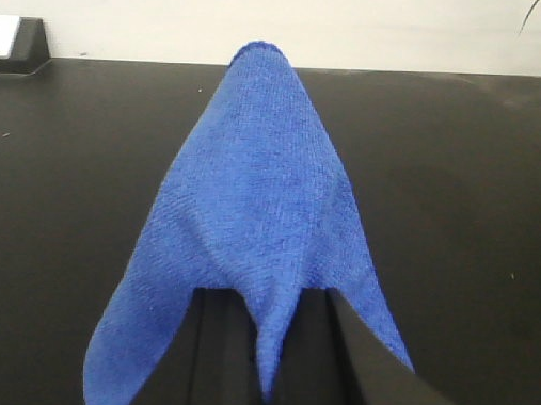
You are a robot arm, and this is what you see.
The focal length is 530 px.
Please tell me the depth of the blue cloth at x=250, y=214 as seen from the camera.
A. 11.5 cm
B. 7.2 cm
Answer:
A.
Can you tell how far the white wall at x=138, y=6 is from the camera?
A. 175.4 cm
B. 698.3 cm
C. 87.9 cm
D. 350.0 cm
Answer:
C.
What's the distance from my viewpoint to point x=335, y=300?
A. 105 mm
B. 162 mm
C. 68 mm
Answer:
A.
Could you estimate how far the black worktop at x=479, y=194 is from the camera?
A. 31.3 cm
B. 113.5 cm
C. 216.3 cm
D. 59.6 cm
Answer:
D.
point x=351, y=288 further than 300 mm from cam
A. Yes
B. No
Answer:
B.
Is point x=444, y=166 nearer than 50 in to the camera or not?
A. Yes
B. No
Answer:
A.
